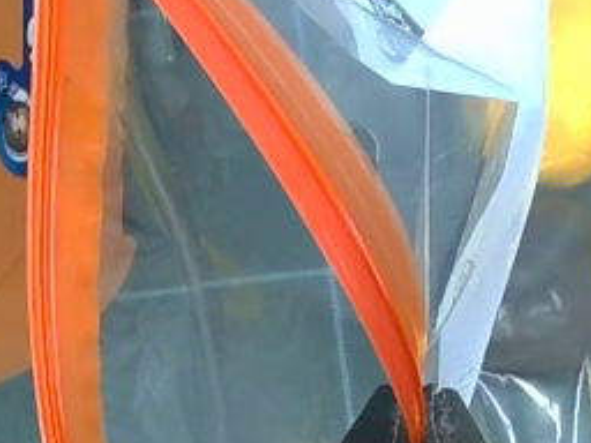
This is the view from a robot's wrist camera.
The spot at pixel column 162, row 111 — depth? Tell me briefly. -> The spot at pixel column 162, row 111 has a depth from the camera of 35.6 centimeters.
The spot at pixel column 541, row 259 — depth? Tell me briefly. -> The spot at pixel column 541, row 259 has a depth from the camera of 29.7 centimeters.
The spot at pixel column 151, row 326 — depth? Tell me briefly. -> The spot at pixel column 151, row 326 has a depth from the camera of 36.2 centimeters.
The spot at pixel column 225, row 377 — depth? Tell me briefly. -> The spot at pixel column 225, row 377 has a depth from the camera of 35.3 centimeters.
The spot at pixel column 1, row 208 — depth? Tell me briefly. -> The spot at pixel column 1, row 208 has a depth from the camera of 27.2 centimeters.
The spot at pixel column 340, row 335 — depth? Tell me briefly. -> The spot at pixel column 340, row 335 has a depth from the camera of 33.9 centimeters.
